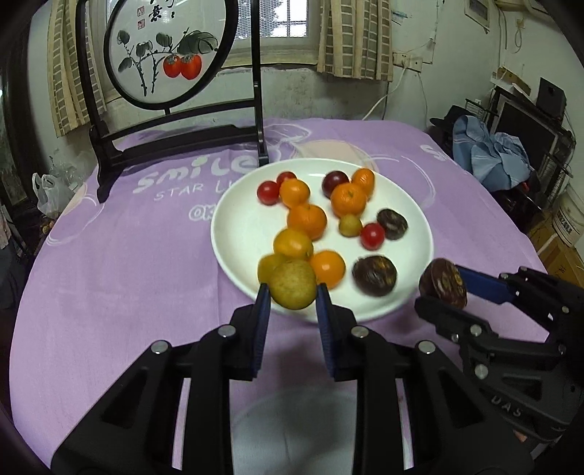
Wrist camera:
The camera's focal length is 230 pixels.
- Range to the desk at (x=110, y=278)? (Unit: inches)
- I'd say 8.2 in.
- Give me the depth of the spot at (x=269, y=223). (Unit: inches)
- It's roughly 10.8 in from the lens.
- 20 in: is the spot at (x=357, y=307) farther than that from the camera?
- No
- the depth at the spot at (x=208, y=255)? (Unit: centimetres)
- Estimated at 24.1 cm.
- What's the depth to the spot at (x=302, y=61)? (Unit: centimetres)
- Approximately 76.8 cm.
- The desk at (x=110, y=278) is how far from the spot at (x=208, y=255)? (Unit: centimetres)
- I'd say 14.1 cm.
